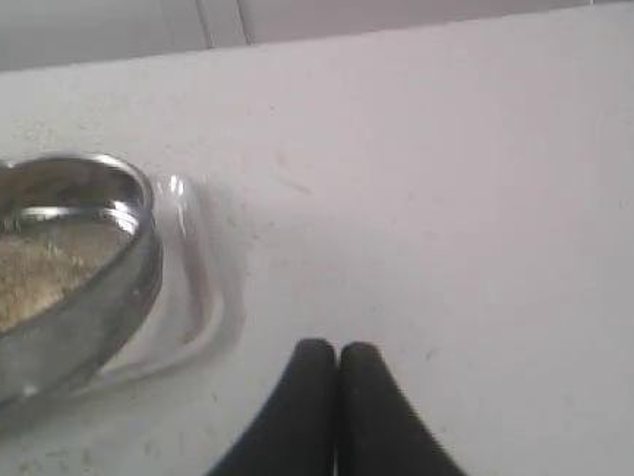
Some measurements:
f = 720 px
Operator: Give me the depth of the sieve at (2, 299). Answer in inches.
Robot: Roughly 16.1 in from the viewpoint.
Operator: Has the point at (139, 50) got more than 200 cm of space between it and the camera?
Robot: No
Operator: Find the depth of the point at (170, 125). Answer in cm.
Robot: Depth: 60.1 cm.
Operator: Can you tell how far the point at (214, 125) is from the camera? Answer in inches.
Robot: It's 23.2 in away.
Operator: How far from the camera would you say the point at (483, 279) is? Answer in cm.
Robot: I'd estimate 39.8 cm.
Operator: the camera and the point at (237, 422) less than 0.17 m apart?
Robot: No
